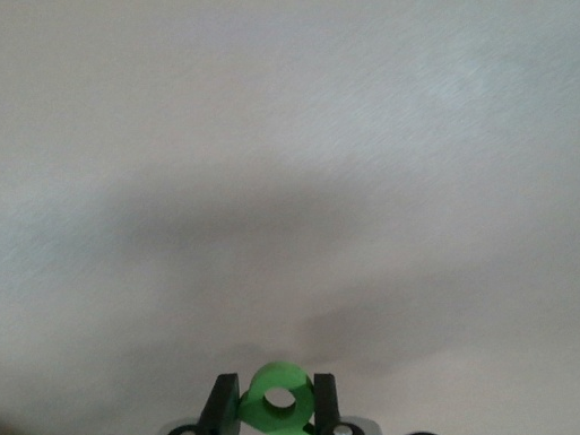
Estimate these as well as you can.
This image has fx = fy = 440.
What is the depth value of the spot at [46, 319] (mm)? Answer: 201
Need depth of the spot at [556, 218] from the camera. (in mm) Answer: 184
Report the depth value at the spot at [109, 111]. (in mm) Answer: 189
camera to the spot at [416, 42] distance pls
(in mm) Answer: 179
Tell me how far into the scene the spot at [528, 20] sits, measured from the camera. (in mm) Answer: 176
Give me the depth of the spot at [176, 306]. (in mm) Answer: 197
